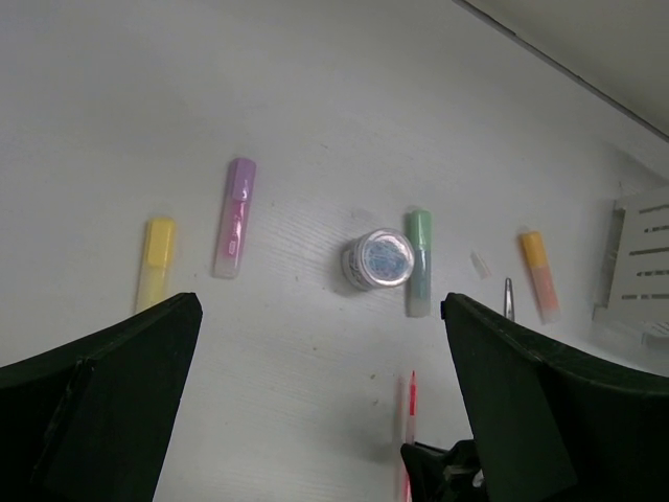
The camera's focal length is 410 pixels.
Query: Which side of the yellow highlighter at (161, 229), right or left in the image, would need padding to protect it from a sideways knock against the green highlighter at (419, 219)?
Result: right
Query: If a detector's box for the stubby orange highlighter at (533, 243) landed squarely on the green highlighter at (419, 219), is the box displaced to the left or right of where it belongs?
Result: left
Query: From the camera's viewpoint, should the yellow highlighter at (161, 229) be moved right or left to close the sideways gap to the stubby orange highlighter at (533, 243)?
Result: right
